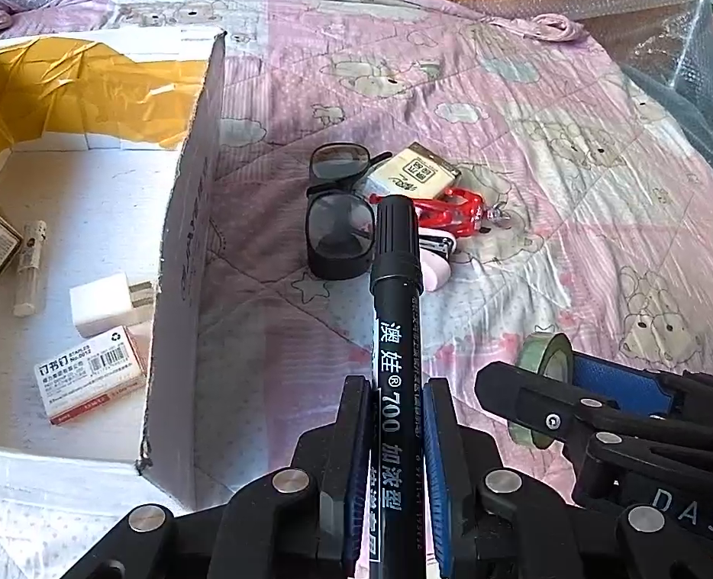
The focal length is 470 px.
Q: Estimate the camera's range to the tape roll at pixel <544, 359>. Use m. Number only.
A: 0.164
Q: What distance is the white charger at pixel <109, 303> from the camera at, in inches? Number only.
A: 10.6
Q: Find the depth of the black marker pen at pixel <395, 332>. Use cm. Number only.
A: 12.9
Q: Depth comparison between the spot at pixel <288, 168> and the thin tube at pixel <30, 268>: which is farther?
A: spot at pixel <288, 168>
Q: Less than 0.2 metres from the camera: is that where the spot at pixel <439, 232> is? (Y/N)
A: N
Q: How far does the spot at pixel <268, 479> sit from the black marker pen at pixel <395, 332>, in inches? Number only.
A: 2.3
